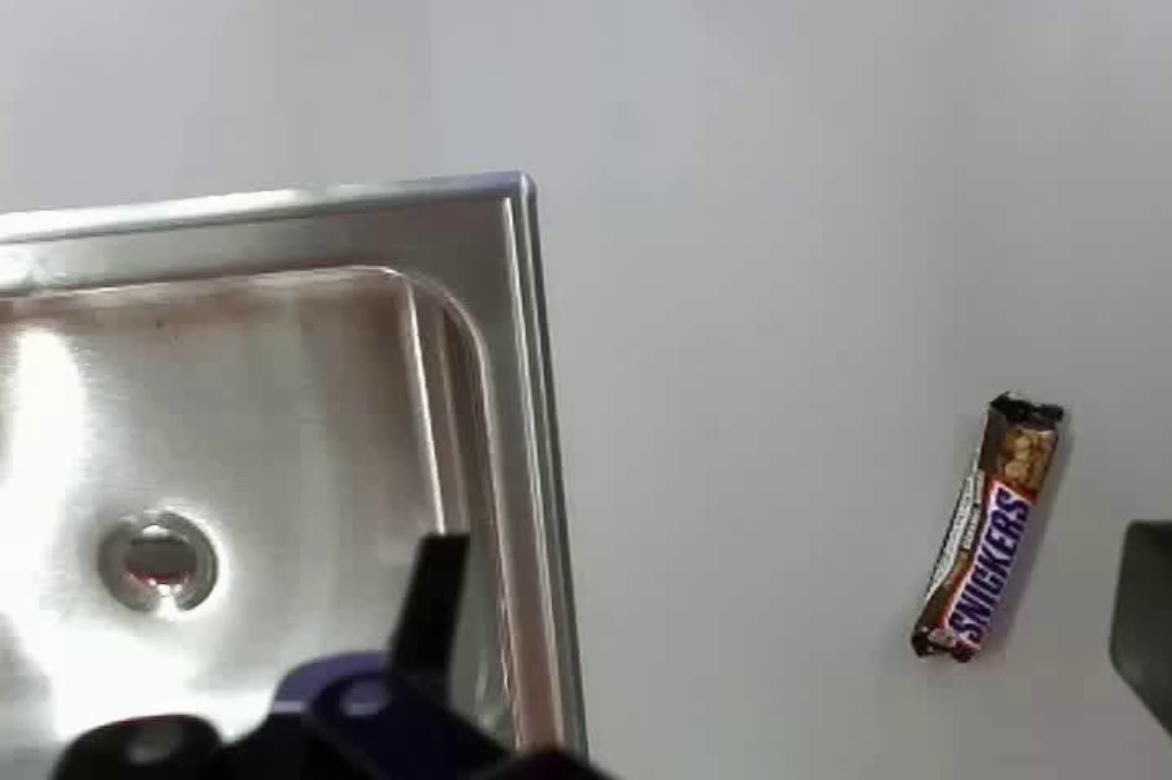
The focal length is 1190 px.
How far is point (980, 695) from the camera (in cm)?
58.9
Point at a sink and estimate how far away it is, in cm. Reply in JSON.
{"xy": [170, 252], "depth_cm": 51.3}
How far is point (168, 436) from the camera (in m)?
0.637
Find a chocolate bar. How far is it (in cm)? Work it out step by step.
Pixel: (989, 527)
Edges: (946, 652), (1031, 403)
Apparent size = √((1031 − 946)² + (652 − 403)²) = 263 px
Physical size ≈ 12.2 cm
Depth = focal length × physical size ÷ apparent size = 1190 × 12.2 ÷ 263 = 55.2 cm
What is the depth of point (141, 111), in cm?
49.8
